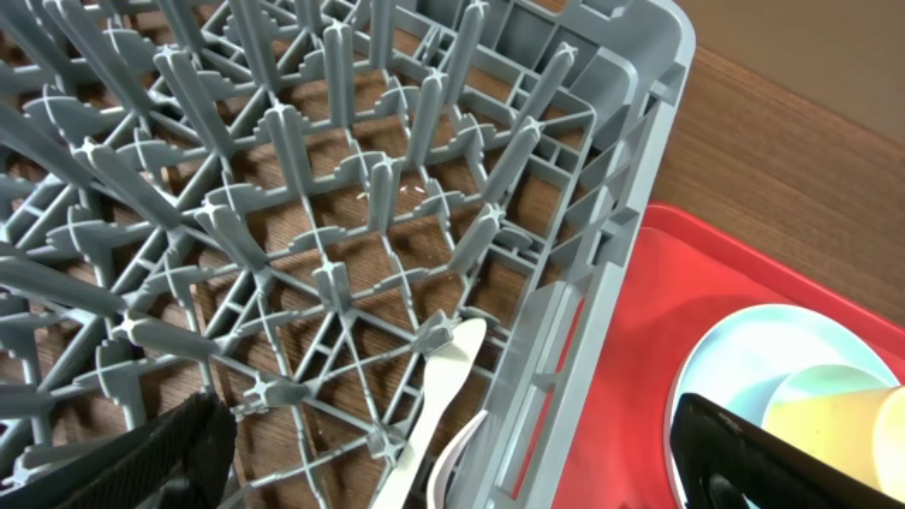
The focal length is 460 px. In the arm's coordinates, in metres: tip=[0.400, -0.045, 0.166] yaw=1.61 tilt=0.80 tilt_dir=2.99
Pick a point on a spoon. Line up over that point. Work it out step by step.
Spoon: at (447, 368)
Where the gripper would land: (394, 411)
Gap right in the image: about 0.025 m
Gap up in the image: about 0.021 m
Image right, in the arm's axes = (cos(yaw), sin(yaw)) = (cos(1.61), sin(1.61)) = (-0.039, 0.999)
Image up, in the arm's axes = (-sin(yaw), cos(yaw)) = (-0.999, -0.039)
Move = gap right * image right + gap up * image up = 0.025 * (-0.039, 0.999) + 0.021 * (-0.999, -0.039) = (-0.022, 0.024) m
Goal = tip + move = (0.400, -0.045) + (-0.022, 0.024) = (0.378, -0.021) m
Length of the move = sqrt((-0.022)^2 + 0.024^2) = 0.033 m
Lined up to begin with (within 0.02 m)? 0.033 >= 0.02, so no
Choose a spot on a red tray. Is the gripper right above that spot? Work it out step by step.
Red tray: at (699, 276)
Where the gripper would land: (394, 411)
Gap right in the image: about 0.212 m
Gap up in the image: about 0.091 m
Image right, in the arm's axes = (cos(yaw), sin(yaw)) = (cos(1.61), sin(1.61)) = (-0.039, 0.999)
Image up, in the arm's axes = (-sin(yaw), cos(yaw)) = (-0.999, -0.039)
Move = gap right * image right + gap up * image up = 0.212 * (-0.039, 0.999) + 0.091 * (-0.999, -0.039) = (-0.099, 0.208) m
Goal = tip + move = (0.400, -0.045) + (-0.099, 0.208) = (0.301, 0.163) m
Length of the move = sqrt((-0.099)^2 + 0.208^2) = 0.230 m
Lined up (within 0.02 m)? 0.230 >= 0.02, so no
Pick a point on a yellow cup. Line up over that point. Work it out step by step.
Yellow cup: at (843, 426)
Where the gripper would land: (394, 411)
Gap right in the image: about 0.216 m
Gap up in the image: about -0.006 m
Image right, in the arm's axes = (cos(yaw), sin(yaw)) = (cos(1.61), sin(1.61)) = (-0.039, 0.999)
Image up, in the arm's axes = (-sin(yaw), cos(yaw)) = (-0.999, -0.039)
Move = gap right * image right + gap up * image up = 0.216 * (-0.039, 0.999) + (-0.006) * (-0.999, -0.039) = (-0.002, 0.216) m
Goal = tip + move = (0.400, -0.045) + (-0.002, 0.216) = (0.398, 0.171) m
Length of the move = sqrt((-0.002)^2 + 0.216^2) = 0.216 m
Lined up to begin with (within 0.02 m)? 0.216 >= 0.02, so no
